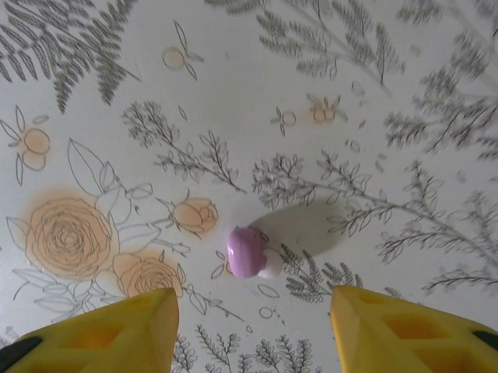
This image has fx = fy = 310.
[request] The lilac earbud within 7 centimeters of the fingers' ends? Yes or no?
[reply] Yes.
